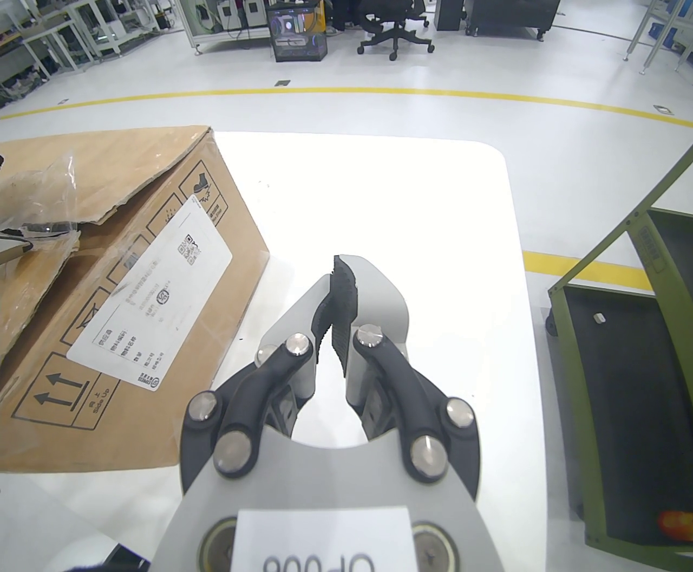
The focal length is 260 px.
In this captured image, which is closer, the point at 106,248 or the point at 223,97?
the point at 106,248

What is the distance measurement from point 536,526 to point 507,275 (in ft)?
0.735

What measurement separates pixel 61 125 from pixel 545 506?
12.179 feet

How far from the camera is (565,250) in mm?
1008

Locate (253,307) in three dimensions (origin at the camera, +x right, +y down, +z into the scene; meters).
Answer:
(-0.099, 0.037, 0.298)

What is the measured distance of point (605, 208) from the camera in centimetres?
110.4

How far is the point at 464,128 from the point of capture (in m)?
1.513

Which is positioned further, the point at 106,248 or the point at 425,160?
the point at 425,160

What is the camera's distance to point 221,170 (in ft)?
0.733

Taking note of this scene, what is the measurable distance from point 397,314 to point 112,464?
0.202 meters

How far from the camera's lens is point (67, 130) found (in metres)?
2.066

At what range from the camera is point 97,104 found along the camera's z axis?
2.284 m

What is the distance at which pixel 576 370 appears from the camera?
25.43 inches

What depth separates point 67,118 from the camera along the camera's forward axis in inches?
87.55

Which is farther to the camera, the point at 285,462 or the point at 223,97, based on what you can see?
the point at 223,97

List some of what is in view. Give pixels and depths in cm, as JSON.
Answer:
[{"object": "box", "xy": [124, 304], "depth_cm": 15.3}, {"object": "white label", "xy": [152, 304], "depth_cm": 17.3}, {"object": "green cart", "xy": [611, 378], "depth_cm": 64.0}]

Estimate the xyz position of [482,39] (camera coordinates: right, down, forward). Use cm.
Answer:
(137.2, -227.1, 229.9)

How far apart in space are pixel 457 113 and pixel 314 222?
1771mm
